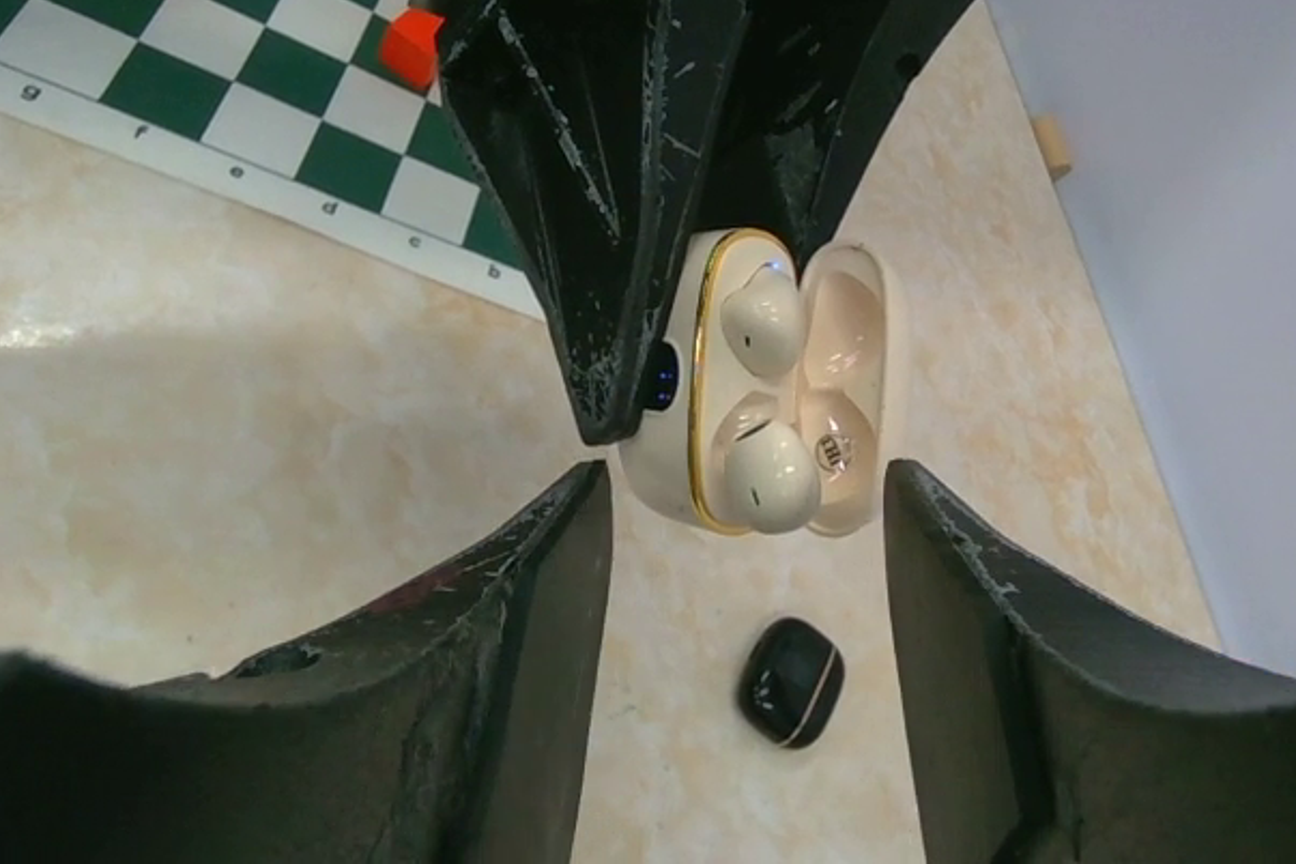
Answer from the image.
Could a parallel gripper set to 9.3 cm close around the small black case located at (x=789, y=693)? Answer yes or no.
yes
